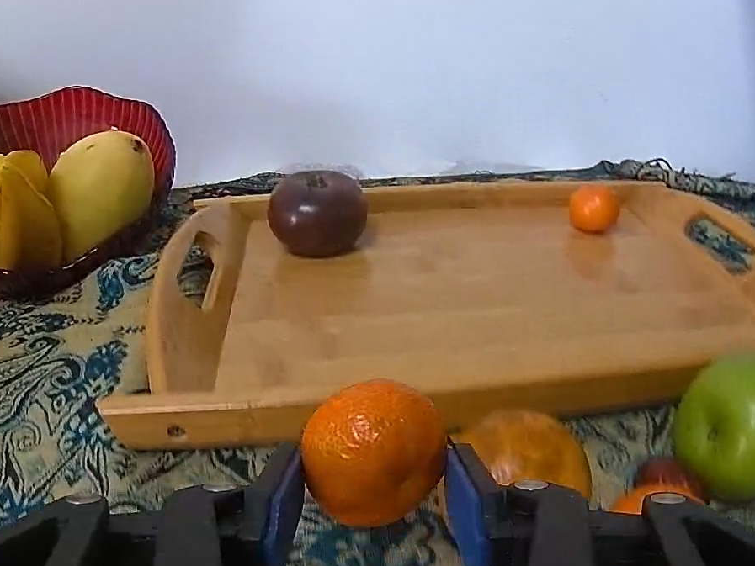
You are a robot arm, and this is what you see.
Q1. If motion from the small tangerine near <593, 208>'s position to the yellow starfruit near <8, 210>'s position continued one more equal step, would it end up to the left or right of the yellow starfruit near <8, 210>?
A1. Left

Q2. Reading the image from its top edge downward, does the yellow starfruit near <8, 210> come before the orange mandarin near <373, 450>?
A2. Yes

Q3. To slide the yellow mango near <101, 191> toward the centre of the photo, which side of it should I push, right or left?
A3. Left

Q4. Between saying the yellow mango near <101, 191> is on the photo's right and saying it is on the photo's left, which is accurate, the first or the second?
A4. The second

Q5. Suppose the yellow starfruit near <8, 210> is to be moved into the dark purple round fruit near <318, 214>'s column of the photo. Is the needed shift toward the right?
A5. Yes

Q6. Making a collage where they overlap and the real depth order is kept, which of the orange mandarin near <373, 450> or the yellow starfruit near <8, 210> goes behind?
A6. The yellow starfruit

